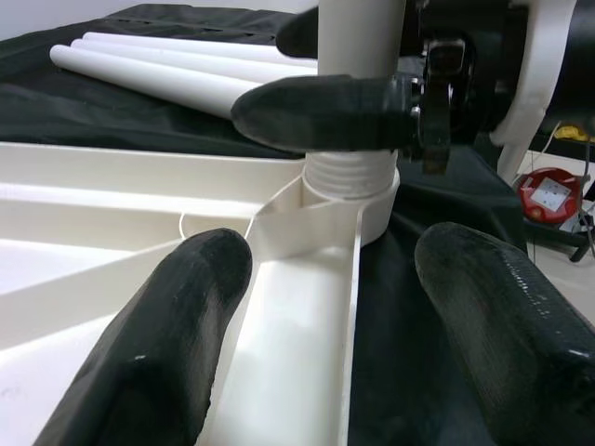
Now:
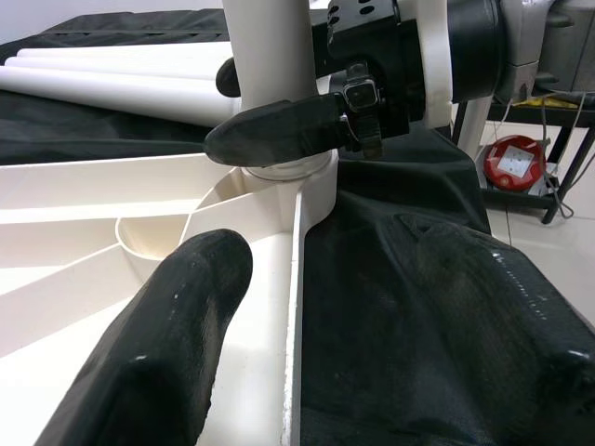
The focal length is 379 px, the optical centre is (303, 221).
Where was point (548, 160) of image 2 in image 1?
[584, 197]
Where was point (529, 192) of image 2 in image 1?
[560, 228]
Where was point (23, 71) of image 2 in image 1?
[88, 53]
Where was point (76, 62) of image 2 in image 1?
[138, 51]
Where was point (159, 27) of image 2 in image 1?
[216, 23]
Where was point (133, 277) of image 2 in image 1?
hidden
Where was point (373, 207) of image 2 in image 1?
[417, 232]
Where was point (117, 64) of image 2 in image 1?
[177, 57]
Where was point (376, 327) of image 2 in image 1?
[414, 354]
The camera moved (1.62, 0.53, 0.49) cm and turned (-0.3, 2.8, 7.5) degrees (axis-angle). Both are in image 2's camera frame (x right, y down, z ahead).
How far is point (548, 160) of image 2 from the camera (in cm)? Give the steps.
Same point in image 1: (584, 197)
Lens distortion: small
With the camera's turn undone = (584, 197) rotated by (0.3, -2.8, -7.5) degrees = (551, 162)
Disparity in x = 551 - 548 = 3 px, too small to triangulate
Depth ≈ 111.9 cm
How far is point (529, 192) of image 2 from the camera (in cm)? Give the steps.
Same point in image 1: (560, 228)
Lens distortion: small
With the camera's turn undone = (560, 228) rotated by (0.3, -2.8, -7.5) degrees = (533, 194)
Disparity in x = 533 - 529 = 4 px, too small to triangulate
Depth ≈ 113.0 cm
